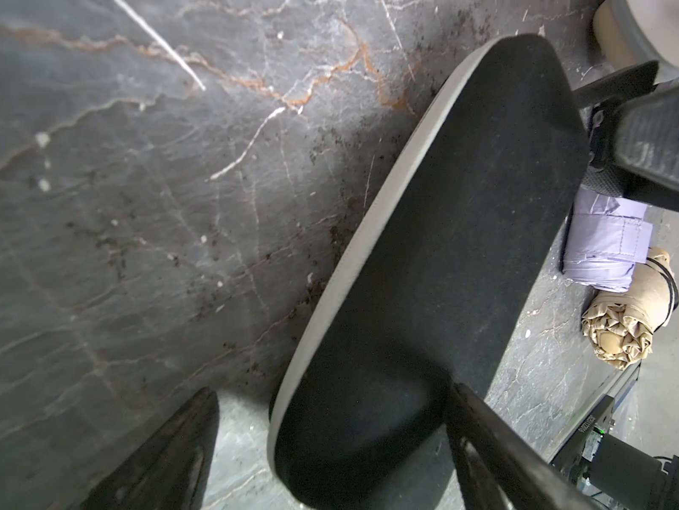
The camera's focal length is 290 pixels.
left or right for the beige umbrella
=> right
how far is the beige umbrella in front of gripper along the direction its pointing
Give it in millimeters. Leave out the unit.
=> 156
